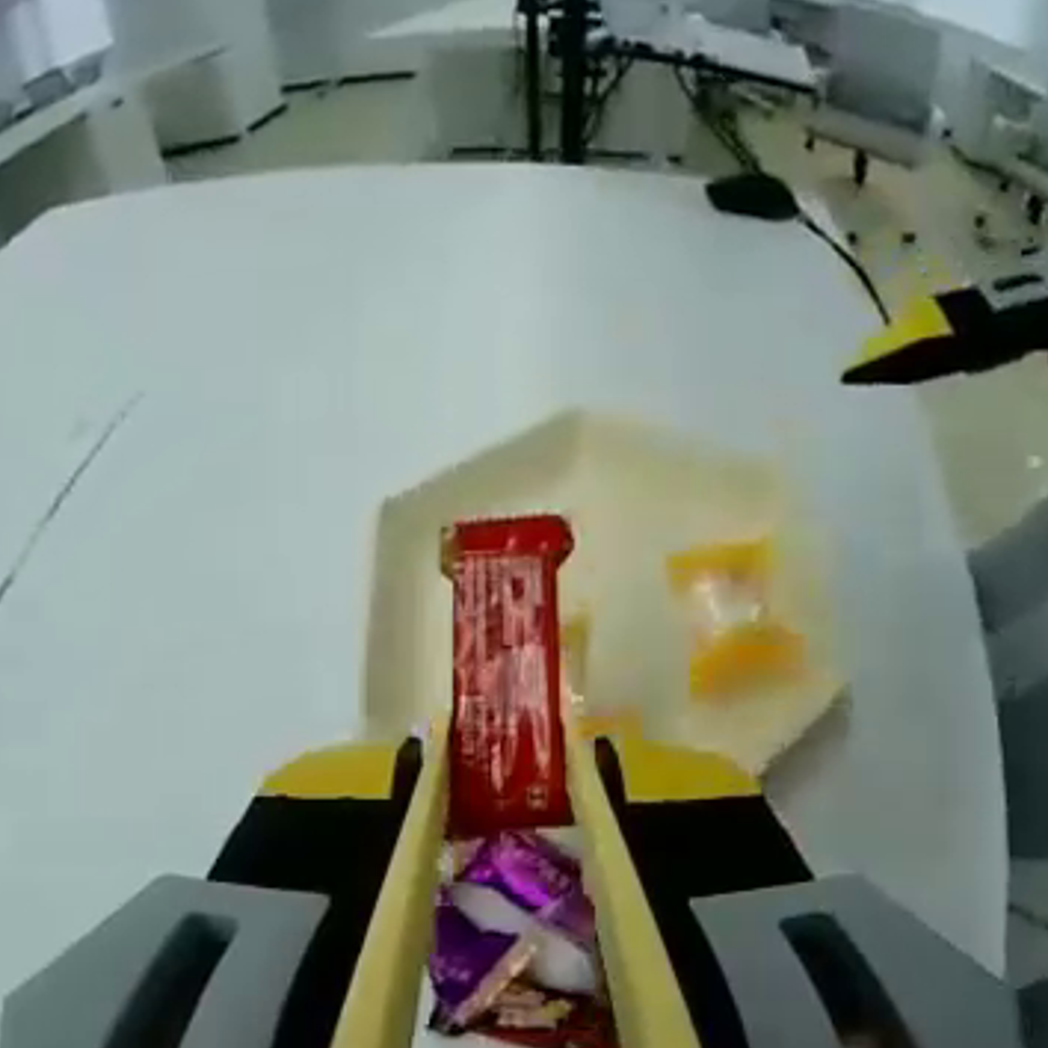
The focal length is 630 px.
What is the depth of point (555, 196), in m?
0.596
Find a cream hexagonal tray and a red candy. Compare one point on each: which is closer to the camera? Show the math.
Cream hexagonal tray: pixel (640, 492), depth ≈ 32.3 cm
Red candy: pixel (501, 561), depth ≈ 16.0 cm
Comparison: 16.0 < 32.3
Closer to the camera: red candy
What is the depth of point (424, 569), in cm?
29.8
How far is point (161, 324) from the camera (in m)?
0.490
